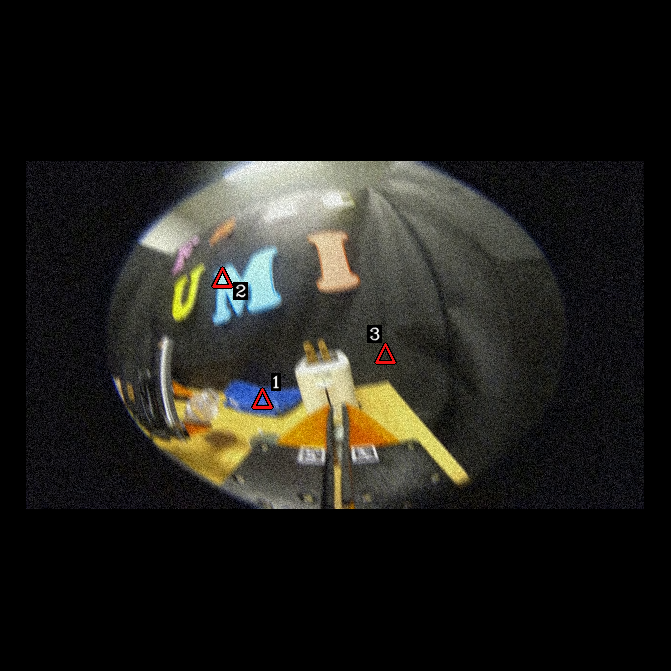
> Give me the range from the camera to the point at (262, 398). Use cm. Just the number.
45.0
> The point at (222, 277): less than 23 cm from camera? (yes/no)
No
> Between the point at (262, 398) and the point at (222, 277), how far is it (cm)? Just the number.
62.3
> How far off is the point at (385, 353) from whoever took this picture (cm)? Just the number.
53.9
